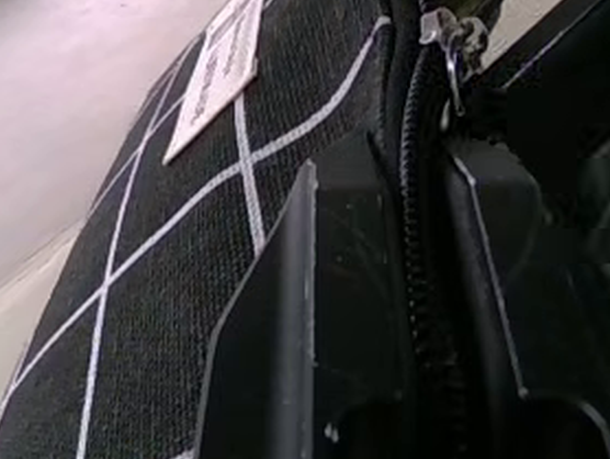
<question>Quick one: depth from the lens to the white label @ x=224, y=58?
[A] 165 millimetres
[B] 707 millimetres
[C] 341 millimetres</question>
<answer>A</answer>
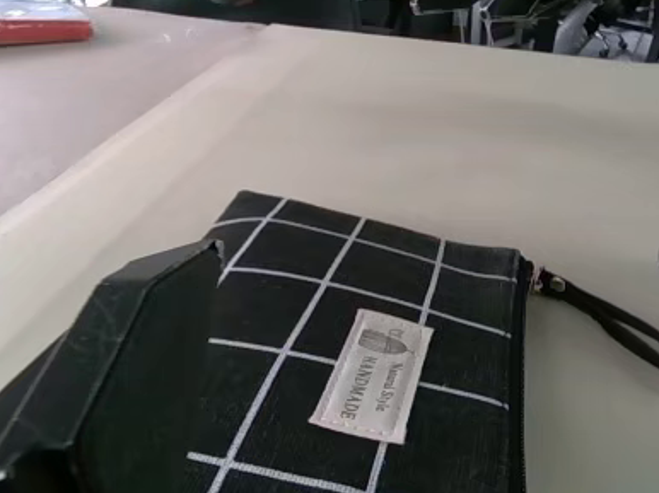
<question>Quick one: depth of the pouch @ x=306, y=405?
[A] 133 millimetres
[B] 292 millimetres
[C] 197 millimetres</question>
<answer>C</answer>
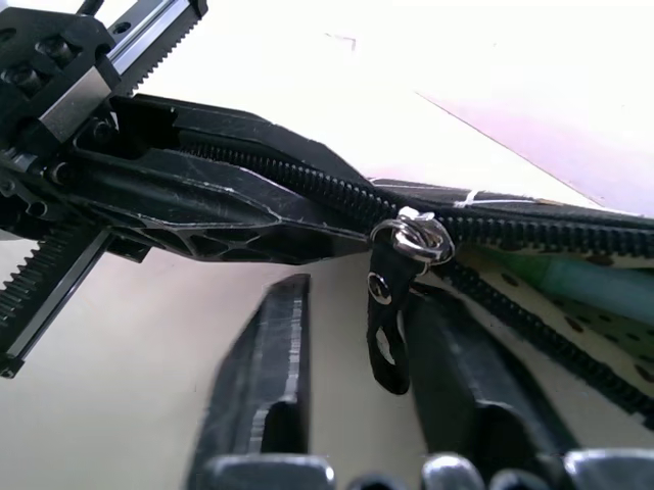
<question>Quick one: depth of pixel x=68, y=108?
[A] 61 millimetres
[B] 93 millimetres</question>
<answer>B</answer>
